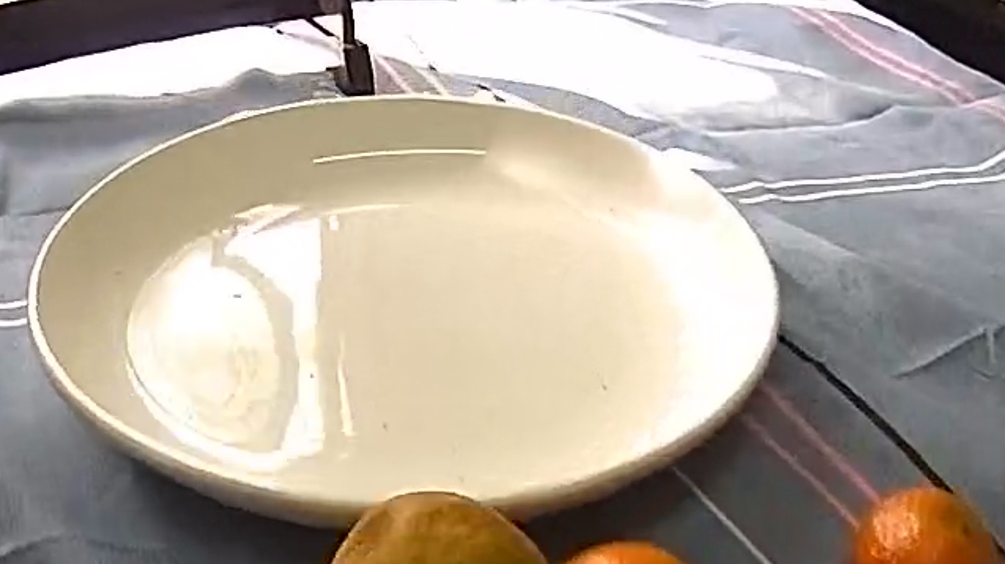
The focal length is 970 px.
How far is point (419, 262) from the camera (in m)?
0.373
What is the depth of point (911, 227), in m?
0.428
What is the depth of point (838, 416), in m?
0.308
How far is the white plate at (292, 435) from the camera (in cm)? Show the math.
Physical size: about 24.6 cm
Edges: (29, 324), (778, 293)
Apparent size = sqrt((778 - 29)^2 + (324 - 293)^2) = 750 px
Depth = focal length * physical size / apparent size = 970 * 24.6 / 750 = 31.8 cm
